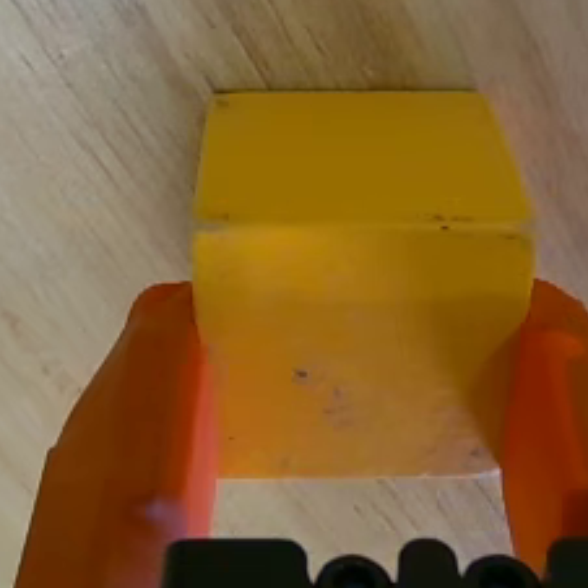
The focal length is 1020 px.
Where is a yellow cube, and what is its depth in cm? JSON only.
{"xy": [360, 214], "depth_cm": 11.8}
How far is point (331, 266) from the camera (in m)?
0.12
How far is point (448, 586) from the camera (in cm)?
8.0
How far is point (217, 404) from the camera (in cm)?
13.4
